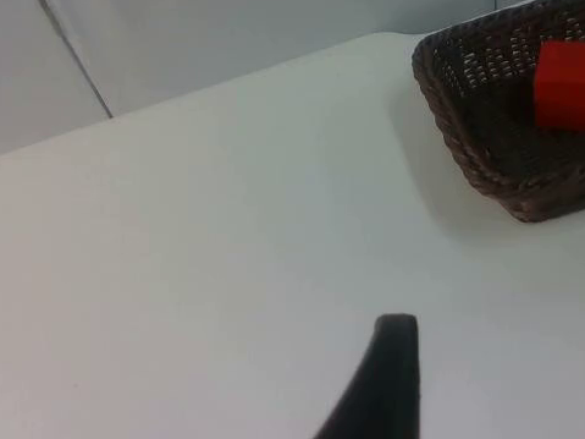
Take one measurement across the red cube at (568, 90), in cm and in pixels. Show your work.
Real span ~ 6.7 cm
Endpoints: (566, 128), (572, 42)
Span in the image = sqrt((572 - 566)**2 + (128 - 42)**2) = 86 px
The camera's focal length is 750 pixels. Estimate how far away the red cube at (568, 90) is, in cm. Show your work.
Depth = focal length * real span / span in the image = 750 * 6.7 / 86 = 58.4 cm
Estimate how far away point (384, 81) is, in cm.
69.4
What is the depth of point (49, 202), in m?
0.648
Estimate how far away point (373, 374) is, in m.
0.094
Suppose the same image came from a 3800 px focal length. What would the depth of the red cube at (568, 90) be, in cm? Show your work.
Depth = focal length * real span / span in the image = 3800 * 6.7 / 86 = 296.0 cm
